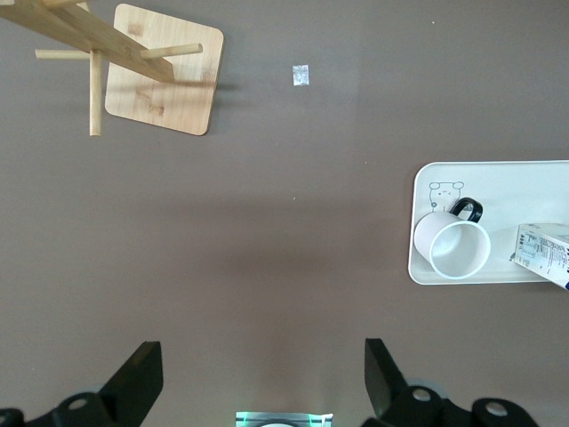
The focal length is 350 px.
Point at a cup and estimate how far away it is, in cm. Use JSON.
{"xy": [453, 244], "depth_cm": 60.9}
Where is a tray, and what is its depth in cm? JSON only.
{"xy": [518, 193], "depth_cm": 58.7}
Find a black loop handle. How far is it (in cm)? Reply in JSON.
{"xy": [463, 202], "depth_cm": 56.4}
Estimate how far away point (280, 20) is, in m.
0.518
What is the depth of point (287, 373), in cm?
66.9
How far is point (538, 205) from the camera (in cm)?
59.3
